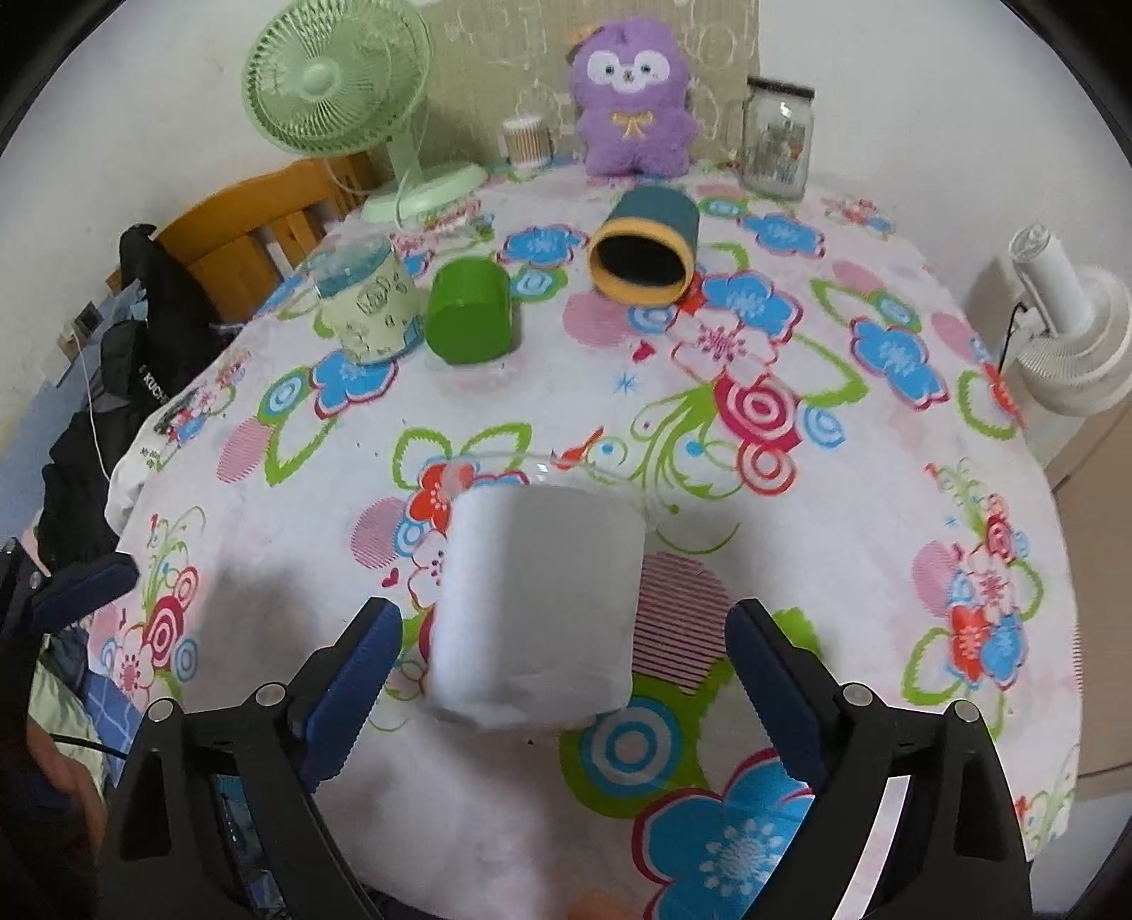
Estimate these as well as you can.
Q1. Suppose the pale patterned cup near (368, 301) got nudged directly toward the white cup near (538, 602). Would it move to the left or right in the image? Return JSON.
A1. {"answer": "right"}

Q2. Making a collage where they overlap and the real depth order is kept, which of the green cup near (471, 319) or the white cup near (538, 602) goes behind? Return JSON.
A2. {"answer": "the green cup"}

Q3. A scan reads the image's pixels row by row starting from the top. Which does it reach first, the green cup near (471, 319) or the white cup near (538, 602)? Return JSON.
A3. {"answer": "the green cup"}

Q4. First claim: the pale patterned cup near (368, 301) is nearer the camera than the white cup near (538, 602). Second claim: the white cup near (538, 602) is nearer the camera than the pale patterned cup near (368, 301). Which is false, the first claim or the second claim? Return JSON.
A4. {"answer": "the first claim"}

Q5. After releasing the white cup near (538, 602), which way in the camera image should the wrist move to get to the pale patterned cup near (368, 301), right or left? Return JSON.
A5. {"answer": "left"}

